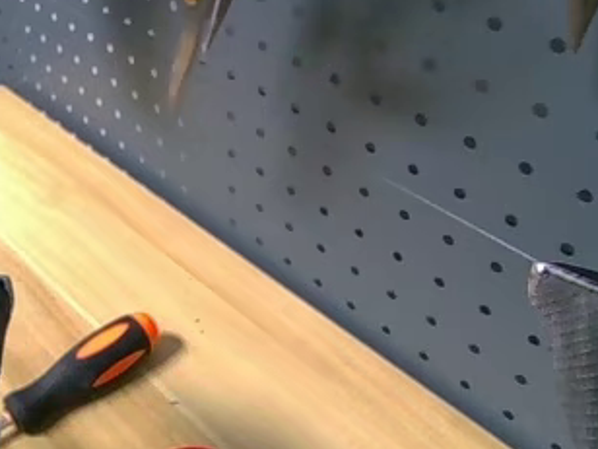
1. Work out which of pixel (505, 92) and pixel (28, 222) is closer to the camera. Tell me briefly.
Pixel (505, 92) and pixel (28, 222) differ in depth, and the closer of them is pixel (505, 92).
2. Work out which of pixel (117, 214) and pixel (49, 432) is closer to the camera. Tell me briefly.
Pixel (117, 214) and pixel (49, 432) differ in depth, and the closer of them is pixel (49, 432).
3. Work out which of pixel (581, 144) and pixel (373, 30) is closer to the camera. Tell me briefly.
Pixel (581, 144) and pixel (373, 30) differ in depth, and the closer of them is pixel (581, 144).
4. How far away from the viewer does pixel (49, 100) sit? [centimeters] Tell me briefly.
From the lens, pixel (49, 100) is about 61.0 centimeters away.
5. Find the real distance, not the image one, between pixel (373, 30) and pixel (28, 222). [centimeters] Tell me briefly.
Measured in 3D, the distance from pixel (373, 30) to pixel (28, 222) is 27.3 centimeters.
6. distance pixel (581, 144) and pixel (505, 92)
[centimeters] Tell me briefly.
Measured point to point, pixel (581, 144) and pixel (505, 92) are 3.3 centimeters apart.
